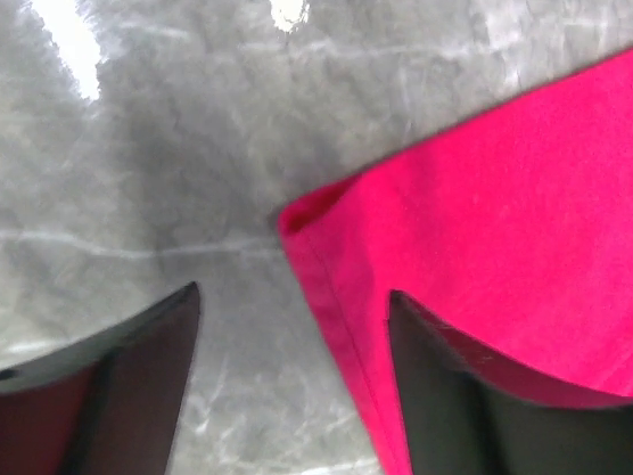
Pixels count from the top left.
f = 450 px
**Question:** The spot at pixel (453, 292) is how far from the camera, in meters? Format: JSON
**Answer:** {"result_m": 0.185}

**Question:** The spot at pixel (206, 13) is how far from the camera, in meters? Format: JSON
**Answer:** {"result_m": 0.121}

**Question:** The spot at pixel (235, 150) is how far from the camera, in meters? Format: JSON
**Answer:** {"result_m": 0.140}

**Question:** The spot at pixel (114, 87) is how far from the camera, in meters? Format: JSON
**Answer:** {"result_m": 0.124}

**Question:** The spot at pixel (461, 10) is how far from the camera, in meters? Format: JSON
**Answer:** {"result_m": 0.135}

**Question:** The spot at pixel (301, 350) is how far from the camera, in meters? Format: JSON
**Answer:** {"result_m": 0.184}

